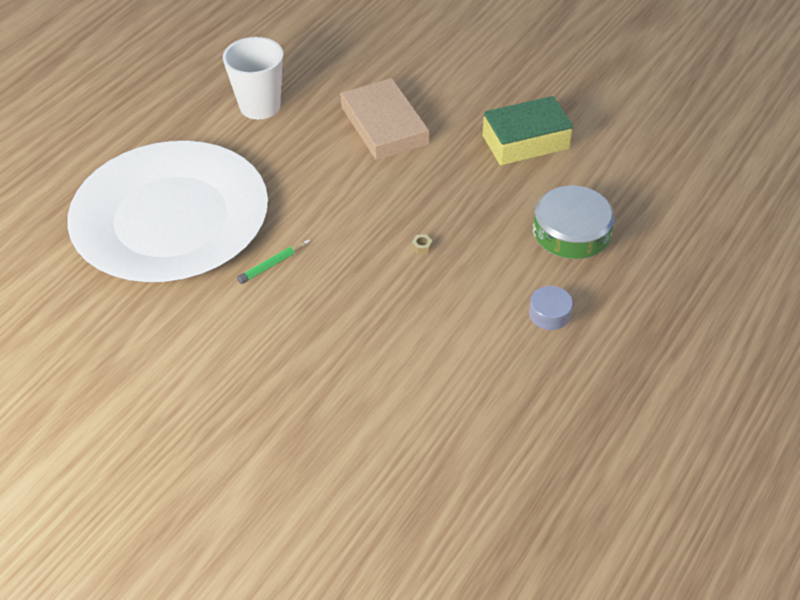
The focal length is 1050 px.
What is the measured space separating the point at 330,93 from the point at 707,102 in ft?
1.53

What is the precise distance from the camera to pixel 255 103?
1.26m

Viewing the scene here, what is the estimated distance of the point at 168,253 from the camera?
3.726 feet

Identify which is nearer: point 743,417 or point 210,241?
point 743,417

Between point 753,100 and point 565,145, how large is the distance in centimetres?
25.7

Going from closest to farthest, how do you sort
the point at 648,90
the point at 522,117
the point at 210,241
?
the point at 210,241 → the point at 522,117 → the point at 648,90

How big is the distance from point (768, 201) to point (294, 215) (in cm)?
53.2

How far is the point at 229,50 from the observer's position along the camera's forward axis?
1250 mm

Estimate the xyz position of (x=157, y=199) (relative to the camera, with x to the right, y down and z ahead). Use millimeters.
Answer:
(-274, -113, 1189)

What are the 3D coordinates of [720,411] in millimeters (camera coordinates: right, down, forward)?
(305, 106, 1002)

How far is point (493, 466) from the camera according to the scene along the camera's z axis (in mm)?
966

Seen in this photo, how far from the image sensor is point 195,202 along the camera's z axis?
118.6cm

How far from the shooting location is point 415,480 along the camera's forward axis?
37.70 inches

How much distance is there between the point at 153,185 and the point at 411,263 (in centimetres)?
31.7

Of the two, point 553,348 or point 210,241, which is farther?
point 210,241

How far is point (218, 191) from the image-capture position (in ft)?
3.93

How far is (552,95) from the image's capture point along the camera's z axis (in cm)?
130.6

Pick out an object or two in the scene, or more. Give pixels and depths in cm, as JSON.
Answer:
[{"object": "nut", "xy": [422, 240], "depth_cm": 114.4}, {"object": "plate", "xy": [167, 211], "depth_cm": 117.7}]
